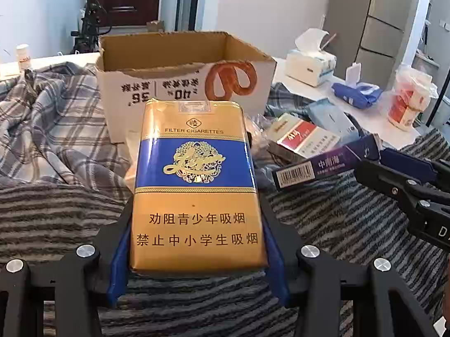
<question>Hey, how wide's the gold-and-blue cigarette pack at (x=196, y=219)?</question>
<answer>0.050m</answer>
<question>How far away from the viewer does the small white bottle at (x=22, y=50) sit?</question>
<answer>0.439m</answer>
<question>Please identify which of the tissue box at (x=313, y=67) and the gold-and-blue cigarette pack at (x=196, y=219) is nearest the camera.</question>
<answer>the gold-and-blue cigarette pack</answer>
